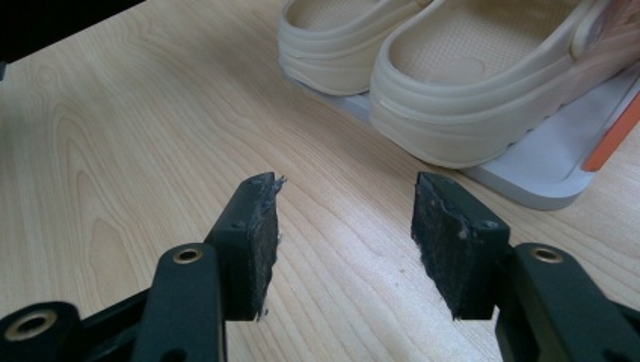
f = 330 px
(1) What's the length of the vector from point column 565, row 213 to point column 82, row 258 (m)?
Solution: 0.289
(2) What's the length of the vector from point column 53, row 97 to point column 230, row 334 (m)?
Solution: 0.325
(3) What's the length of the vector from point column 482, row 151 to point column 495, row 225 (m)?
Solution: 0.116
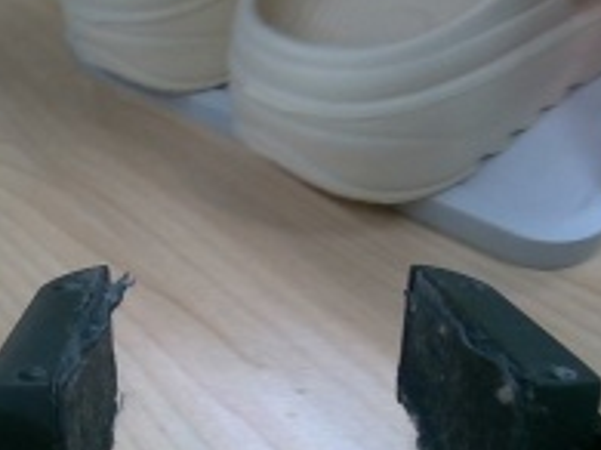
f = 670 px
(4) What's the length of the vector from point column 328, row 32 to point column 374, row 121 (m)?
Solution: 0.054
(5) What's the length of the vector from point column 294, row 275 to point column 13, row 121 (m)?
Solution: 0.150
(6) What's the length of the vector from point column 229, row 1 to point column 408, row 220 (m)?
Solution: 0.099
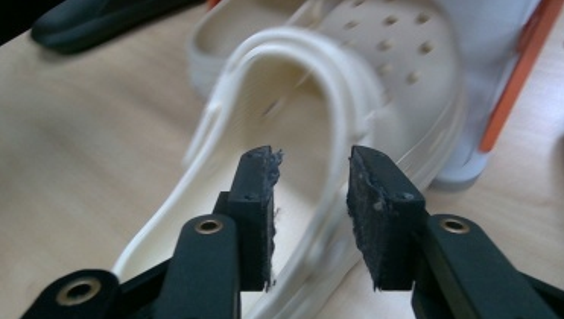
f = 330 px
(7) What's the length of the vector from point column 397, row 222 to point column 470, row 107 (m)?
Solution: 0.192
(8) What's the length of the vector from point column 291, row 249 to point column 64, row 49 (m)?
Solution: 0.332
(9) What's the length of the vector from point column 101, row 79 to point column 405, row 190 (m)?
Solution: 0.339
